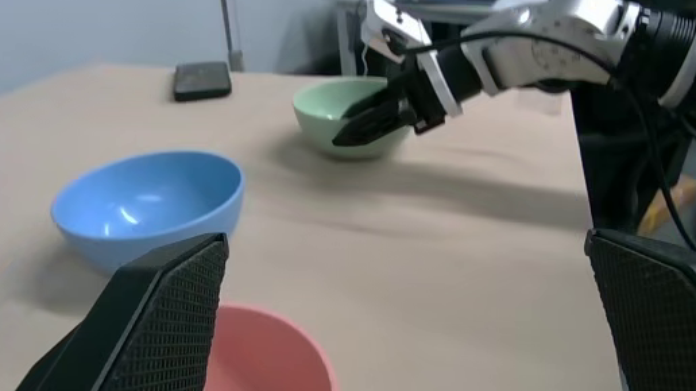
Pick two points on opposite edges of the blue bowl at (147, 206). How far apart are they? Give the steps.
Physical size ≈ 12.2 cm
Edges: (63, 234), (242, 175)
Size in the image = √((242 - 63)² + (234 - 175)²) = 188 px
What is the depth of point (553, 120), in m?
0.627
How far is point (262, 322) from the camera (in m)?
0.254
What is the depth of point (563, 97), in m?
0.719
